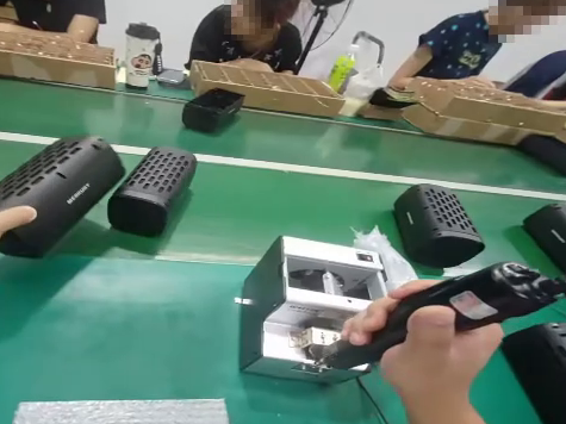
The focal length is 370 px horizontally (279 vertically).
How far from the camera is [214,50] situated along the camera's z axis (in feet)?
4.948

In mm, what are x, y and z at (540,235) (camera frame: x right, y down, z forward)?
(558, 91, 1018)

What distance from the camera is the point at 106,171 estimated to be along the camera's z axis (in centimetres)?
49.0

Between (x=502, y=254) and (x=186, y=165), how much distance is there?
0.762m

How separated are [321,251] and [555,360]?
39.6cm

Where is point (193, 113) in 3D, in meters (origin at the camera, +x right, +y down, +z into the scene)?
(-0.236, -0.329, 1.021)

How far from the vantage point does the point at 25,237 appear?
1.302 ft

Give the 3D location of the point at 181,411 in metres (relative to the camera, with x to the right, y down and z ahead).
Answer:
(-0.104, 0.287, 0.344)

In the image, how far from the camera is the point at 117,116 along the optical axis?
1.185 metres

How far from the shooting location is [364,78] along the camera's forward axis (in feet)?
4.602

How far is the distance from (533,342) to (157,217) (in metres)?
0.590

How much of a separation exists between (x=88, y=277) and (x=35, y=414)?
0.792ft

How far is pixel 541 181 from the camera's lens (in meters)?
1.723

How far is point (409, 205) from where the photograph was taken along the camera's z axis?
87.8cm

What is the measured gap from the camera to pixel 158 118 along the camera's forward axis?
122.5 cm

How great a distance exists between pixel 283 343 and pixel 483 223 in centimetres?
88.0

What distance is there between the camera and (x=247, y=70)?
1413 millimetres

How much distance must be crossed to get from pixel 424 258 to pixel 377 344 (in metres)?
0.480
